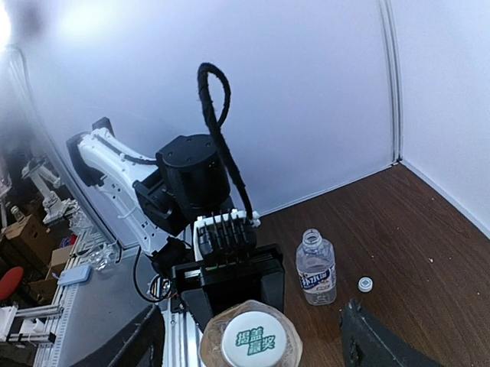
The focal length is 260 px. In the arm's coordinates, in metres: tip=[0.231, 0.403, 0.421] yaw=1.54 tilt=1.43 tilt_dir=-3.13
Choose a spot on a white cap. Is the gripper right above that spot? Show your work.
White cap: pixel (254, 340)
Going straight down, the gripper lands at: (264, 339)
Offset right in the picture ≈ -0.004 m
Offset up in the picture ≈ -0.001 m
Picture right, in the arm's axes = (cos(yaw), sin(yaw)) = (cos(1.54), sin(1.54)) = (0.031, 1.000)
Picture up, in the arm's axes = (-sin(yaw), cos(yaw)) = (-1.000, 0.031)
Move = offset right × picture right + offset up × picture up = -0.004 × (0.031, 1.000) + (-0.001) × (-1.000, 0.031) = (0.001, -0.004) m
Goal = tip + move = (0.231, 0.403) + (0.001, -0.004) = (0.232, 0.399) m
Distance to move = √(0.001² + (-0.004)²) = 0.004 m
Lined up (within 0.02 m)? 0.004 < 0.02, so yes
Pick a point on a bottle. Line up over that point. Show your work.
Bottle: pixel (315, 256)
Going straight down, the gripper lands at: (264, 339)
Offset right in the picture ≈ 0.043 m
Offset up in the picture ≈ 0.225 m
Picture right, in the arm's axes = (cos(yaw), sin(yaw)) = (cos(1.54), sin(1.54)) = (0.031, 1.000)
Picture up, in the arm's axes = (-sin(yaw), cos(yaw)) = (-1.000, 0.031)
Move = offset right × picture right + offset up × picture up = 0.043 × (0.031, 1.000) + 0.225 × (-1.000, 0.031) = (-0.224, 0.050) m
Goal = tip + move = (0.231, 0.403) + (-0.224, 0.050) = (0.007, 0.453) m
Distance to move = √((-0.224)² + 0.050²) = 0.230 m
Lined up already (within 0.02 m)? 0.230 ≥ 0.02, so no
